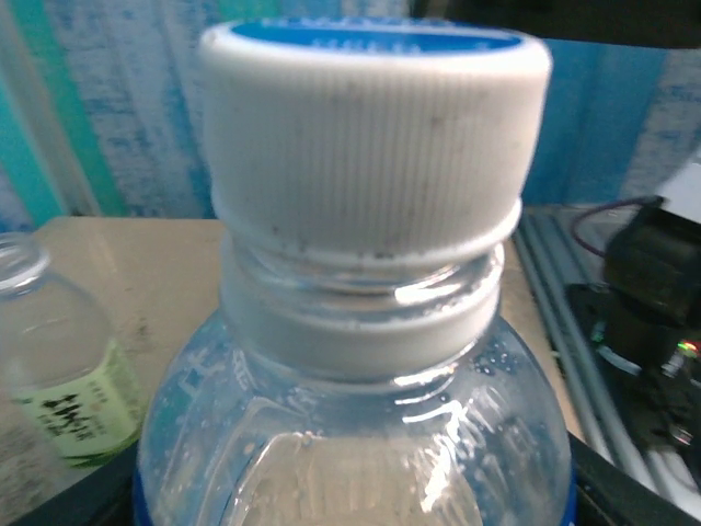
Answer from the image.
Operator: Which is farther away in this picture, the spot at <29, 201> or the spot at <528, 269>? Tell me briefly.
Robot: The spot at <29, 201>, by depth.
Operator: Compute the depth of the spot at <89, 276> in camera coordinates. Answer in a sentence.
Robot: It's 0.548 m away.
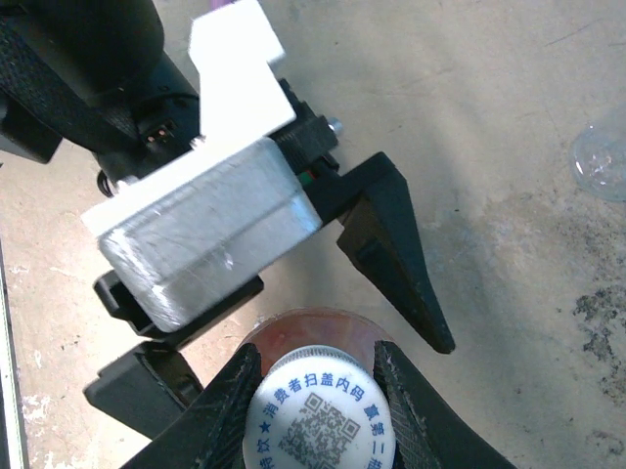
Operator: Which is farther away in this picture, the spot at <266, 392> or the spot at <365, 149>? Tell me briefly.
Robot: The spot at <365, 149>, by depth.
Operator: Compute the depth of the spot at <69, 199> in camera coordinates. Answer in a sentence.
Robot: It's 0.285 m away.
